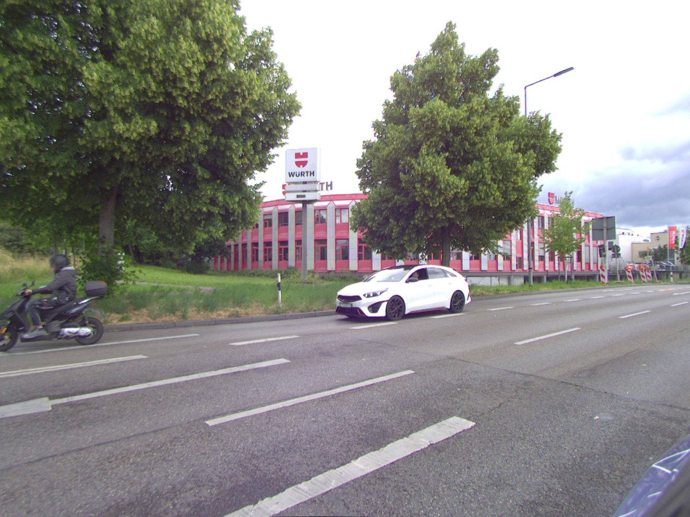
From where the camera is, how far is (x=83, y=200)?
431 inches

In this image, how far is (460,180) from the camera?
617 inches

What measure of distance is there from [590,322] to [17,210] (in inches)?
586

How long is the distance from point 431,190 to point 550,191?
1550 inches

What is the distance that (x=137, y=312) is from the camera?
36.0ft

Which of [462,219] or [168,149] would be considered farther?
[462,219]

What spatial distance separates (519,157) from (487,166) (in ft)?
4.00

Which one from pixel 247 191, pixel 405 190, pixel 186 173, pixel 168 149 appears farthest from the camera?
pixel 405 190

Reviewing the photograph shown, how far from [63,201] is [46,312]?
17.2ft

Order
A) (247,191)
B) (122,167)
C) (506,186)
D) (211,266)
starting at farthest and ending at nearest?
(211,266), (506,186), (247,191), (122,167)

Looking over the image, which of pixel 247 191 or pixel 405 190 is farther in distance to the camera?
pixel 405 190

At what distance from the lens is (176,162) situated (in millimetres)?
10952

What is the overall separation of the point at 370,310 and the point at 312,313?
2.51m

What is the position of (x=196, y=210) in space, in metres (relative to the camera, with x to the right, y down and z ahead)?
(-4.21, -1.29, 11.89)

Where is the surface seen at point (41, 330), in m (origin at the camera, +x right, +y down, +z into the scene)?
(-5.31, 1.21, 7.23)

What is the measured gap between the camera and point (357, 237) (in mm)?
39722

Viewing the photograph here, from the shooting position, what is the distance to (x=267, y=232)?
43.9 m

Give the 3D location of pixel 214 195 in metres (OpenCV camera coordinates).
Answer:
(-3.53, -1.63, 11.43)

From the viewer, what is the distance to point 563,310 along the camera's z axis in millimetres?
12999

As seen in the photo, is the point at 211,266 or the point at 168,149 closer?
the point at 168,149

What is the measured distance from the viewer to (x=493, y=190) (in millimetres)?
17054

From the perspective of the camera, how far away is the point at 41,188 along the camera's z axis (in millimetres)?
11444

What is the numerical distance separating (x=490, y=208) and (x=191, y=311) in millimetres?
13252
